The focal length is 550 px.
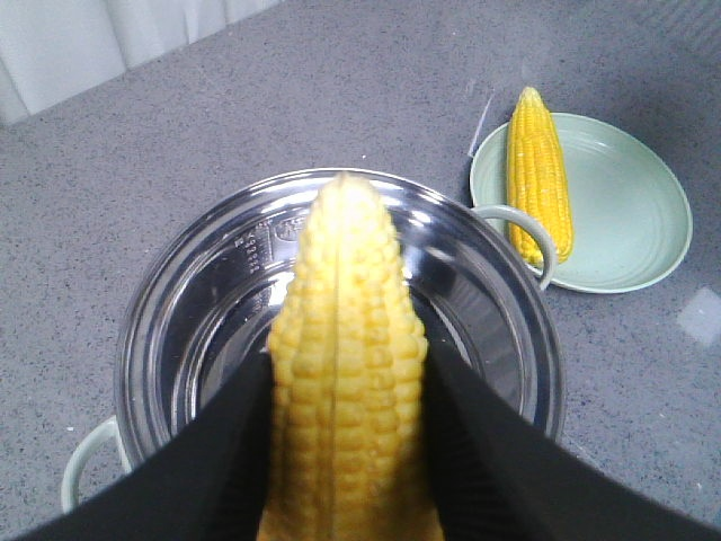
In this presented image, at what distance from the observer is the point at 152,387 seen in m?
0.289

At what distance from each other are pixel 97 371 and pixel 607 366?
1.282 feet

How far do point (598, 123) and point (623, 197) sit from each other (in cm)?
7.9

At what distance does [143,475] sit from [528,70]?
63.1 cm

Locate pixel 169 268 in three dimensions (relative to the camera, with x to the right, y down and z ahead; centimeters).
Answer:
(-10.2, 1.5, 32.1)

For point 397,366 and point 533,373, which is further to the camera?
point 533,373

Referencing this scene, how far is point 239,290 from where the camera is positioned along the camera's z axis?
0.374 metres

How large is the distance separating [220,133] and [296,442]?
471 millimetres

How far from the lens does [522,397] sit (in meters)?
0.307

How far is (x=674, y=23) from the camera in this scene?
0.683 m

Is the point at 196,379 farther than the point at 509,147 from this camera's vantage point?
No

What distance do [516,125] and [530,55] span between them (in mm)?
168

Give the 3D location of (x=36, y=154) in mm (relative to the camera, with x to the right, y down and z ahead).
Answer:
(-281, -80, 509)

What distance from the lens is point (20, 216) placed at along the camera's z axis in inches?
18.70

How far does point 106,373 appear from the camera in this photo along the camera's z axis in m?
0.412

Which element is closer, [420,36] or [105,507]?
[105,507]

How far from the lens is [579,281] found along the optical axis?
470mm

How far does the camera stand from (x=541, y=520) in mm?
62

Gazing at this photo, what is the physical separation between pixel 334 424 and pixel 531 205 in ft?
1.302

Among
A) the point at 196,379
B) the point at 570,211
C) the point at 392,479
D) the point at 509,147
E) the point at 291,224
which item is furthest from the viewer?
the point at 509,147

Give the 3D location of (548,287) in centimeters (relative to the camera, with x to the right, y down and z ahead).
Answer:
(17.1, 3.8, 47.8)

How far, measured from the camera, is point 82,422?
393 millimetres

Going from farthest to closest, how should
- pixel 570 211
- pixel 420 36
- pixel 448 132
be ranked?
1. pixel 420 36
2. pixel 448 132
3. pixel 570 211
